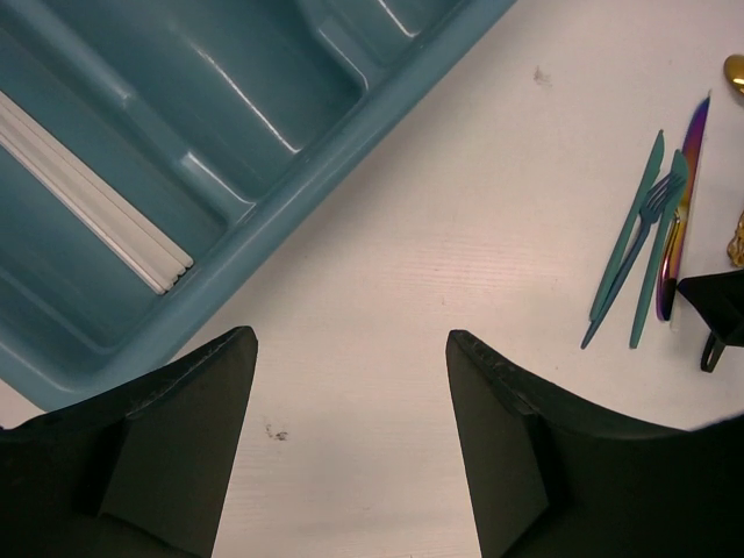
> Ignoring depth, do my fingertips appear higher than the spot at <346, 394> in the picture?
yes
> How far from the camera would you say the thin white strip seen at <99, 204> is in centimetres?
28.5cm
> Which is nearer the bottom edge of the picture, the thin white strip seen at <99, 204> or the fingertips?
the fingertips
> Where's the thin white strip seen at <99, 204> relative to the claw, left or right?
left
